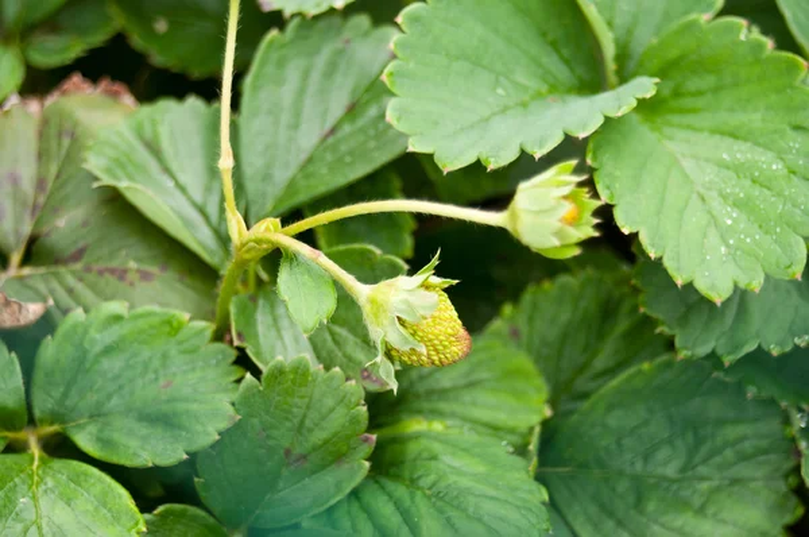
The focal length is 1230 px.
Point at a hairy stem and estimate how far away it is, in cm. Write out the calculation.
Location: (399, 208)
Edges: (281, 230), (502, 213)
Size in the image = sqrt((502 - 281)^2 + (230 - 213)^2) = 222 px
Actual size ≈ 4.3 cm
Distance from the camera = focal length * actual size / size in the image = 1230 * 4.3 / 222 = 23.8 cm
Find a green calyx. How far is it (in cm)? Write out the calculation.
Location: (553, 212)
Edges: (538, 252), (573, 161)
Size in the image = sqrt((573 - 538)^2 + (252 - 161)^2) = 97 px
Actual size ≈ 1.8 cm
Distance from the camera = focal length * actual size / size in the image = 1230 * 1.8 / 97 = 22.8 cm
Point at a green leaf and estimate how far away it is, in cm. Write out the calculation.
Location: (134, 383)
Edges: (34, 373), (231, 397)
Size in the image = sqrt((231 - 34)^2 + (397 - 373)^2) = 198 px
Actual size ≈ 4.3 cm
Distance from the camera = focal length * actual size / size in the image = 1230 * 4.3 / 198 = 26.7 cm
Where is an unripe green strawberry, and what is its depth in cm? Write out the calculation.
Location: (434, 336)
Edges: (414, 364), (453, 306)
Size in the image = sqrt((453 - 414)^2 + (364 - 306)^2) = 70 px
Actual size ≈ 1.4 cm
Distance from the camera = focal length * actual size / size in the image = 1230 * 1.4 / 70 = 24.6 cm
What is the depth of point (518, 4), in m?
0.29
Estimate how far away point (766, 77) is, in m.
0.27
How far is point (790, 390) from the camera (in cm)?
29.1
